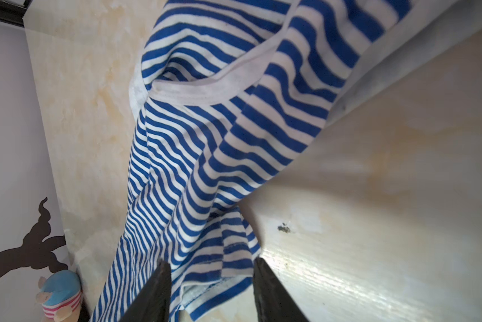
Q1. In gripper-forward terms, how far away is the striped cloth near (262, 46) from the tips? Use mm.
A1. 58 mm

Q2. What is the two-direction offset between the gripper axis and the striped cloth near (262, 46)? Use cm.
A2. 2.7 cm to the right; 9.5 cm up

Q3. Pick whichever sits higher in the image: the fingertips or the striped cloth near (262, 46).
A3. the striped cloth near (262, 46)

